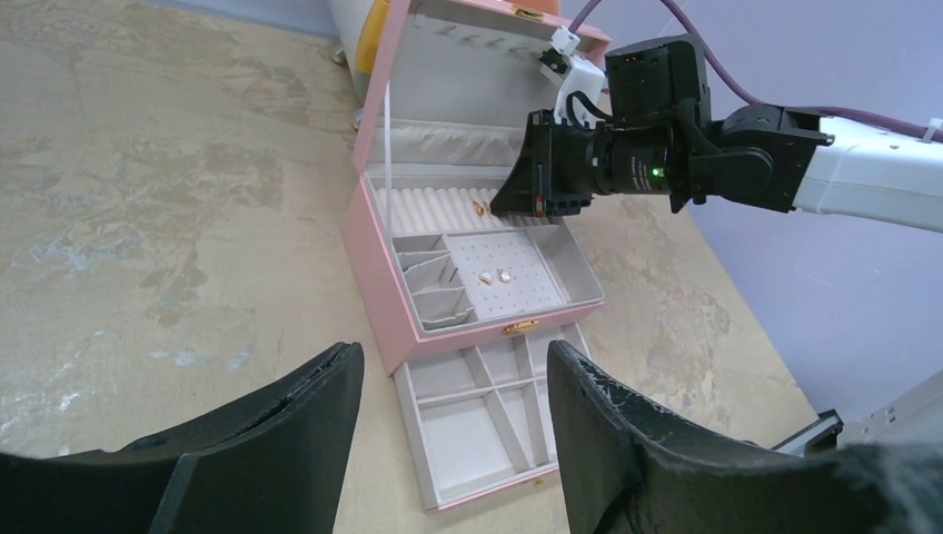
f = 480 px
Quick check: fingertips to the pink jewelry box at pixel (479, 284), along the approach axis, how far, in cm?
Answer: 21.4 cm
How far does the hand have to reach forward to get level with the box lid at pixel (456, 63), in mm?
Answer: 341 mm
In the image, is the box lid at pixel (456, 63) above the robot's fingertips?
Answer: yes
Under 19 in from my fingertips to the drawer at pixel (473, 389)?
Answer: yes
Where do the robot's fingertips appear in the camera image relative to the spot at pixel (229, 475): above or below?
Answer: above
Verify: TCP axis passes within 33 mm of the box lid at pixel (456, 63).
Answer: no
